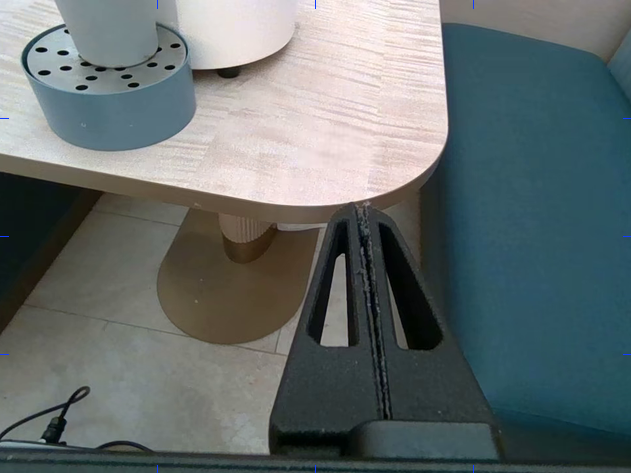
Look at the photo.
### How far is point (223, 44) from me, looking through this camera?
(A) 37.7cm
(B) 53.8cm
A

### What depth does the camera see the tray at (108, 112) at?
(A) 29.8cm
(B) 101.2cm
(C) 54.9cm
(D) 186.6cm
A

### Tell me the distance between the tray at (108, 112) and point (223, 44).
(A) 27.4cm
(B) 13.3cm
B

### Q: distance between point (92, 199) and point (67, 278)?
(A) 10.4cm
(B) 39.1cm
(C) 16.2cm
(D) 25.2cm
D

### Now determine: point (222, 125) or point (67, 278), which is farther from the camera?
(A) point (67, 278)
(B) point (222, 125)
A

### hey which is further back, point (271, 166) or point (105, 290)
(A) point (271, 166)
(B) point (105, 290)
B

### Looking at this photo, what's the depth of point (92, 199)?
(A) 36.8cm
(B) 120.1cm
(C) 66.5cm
B

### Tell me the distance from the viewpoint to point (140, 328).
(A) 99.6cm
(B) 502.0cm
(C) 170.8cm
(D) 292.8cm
A

